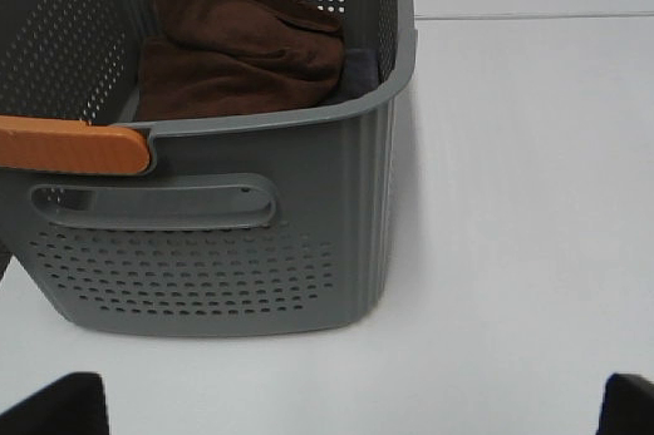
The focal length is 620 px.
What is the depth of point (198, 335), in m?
0.40
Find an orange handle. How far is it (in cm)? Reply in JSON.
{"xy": [50, 144], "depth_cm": 25.9}
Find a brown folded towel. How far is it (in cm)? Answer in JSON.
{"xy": [239, 55], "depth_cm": 51.1}
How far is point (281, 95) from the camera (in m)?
0.50
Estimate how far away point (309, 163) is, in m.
0.28
